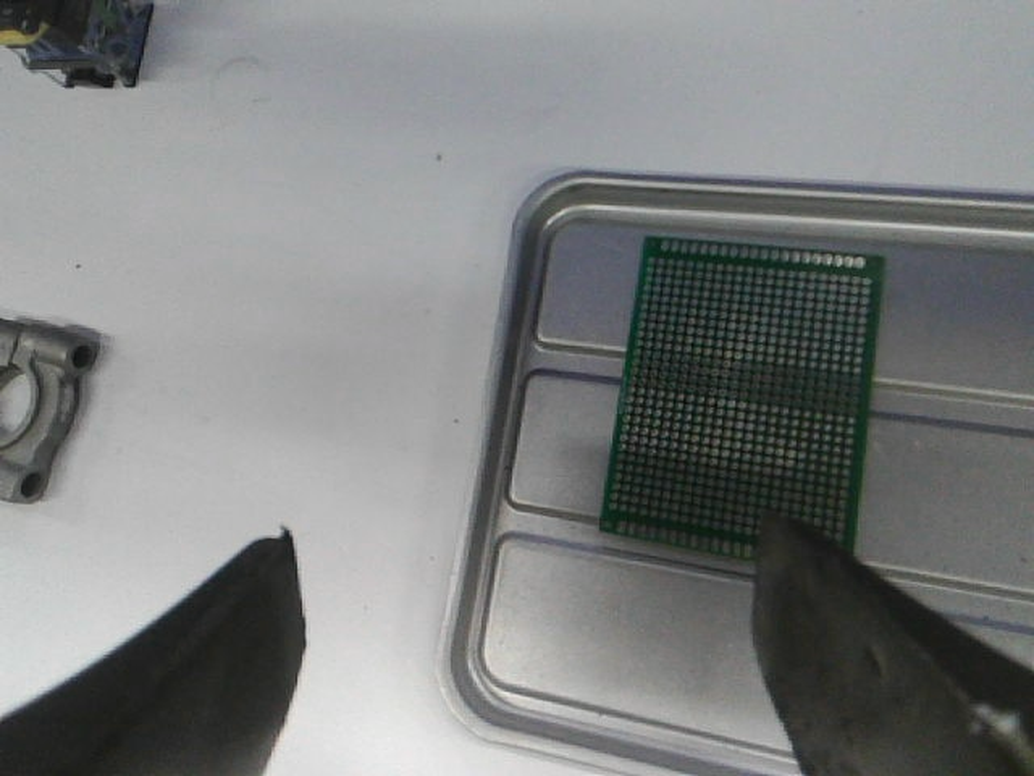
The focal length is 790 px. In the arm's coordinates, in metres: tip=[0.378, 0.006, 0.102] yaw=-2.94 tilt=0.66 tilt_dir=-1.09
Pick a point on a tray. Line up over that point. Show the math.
Tray: pixel (598, 647)
Going straight down, the gripper lands at: (606, 587)
Offset right in the image ~ -0.003 m
Offset up in the image ~ -0.014 m
Image right, in the arm's axes = (cos(yaw), sin(yaw)) = (cos(-2.94), sin(-2.94)) = (-0.980, -0.200)
Image up, in the arm's axes = (-sin(yaw), cos(yaw)) = (0.200, -0.980)
Move = offset right * image right + offset up * image up = -0.003 * (-0.980, -0.200) + (-0.014) * (0.200, -0.980) = (0.000, 0.014) m
Target = tip + move = (0.378, 0.006) + (0.000, 0.014) = (0.378, 0.020) m
Length of the move = sqrt(0.000**2 + 0.014**2) = 0.014 m
Lined up before the move (within 0.02 m)? 0.014 < 0.02, so yes
